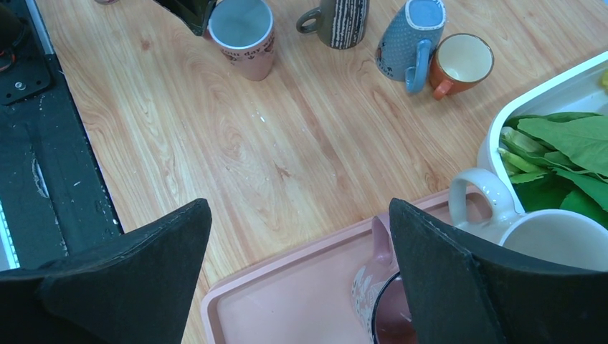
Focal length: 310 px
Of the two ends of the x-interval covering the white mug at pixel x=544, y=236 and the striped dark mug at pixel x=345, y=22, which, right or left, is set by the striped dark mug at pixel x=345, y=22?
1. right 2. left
2. left
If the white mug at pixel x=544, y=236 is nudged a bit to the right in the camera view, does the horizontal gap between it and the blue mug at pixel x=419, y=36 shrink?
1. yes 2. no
2. no
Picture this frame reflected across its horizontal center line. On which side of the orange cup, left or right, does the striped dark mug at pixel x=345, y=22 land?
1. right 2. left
2. left
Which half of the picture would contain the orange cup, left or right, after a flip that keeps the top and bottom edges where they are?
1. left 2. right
1. left
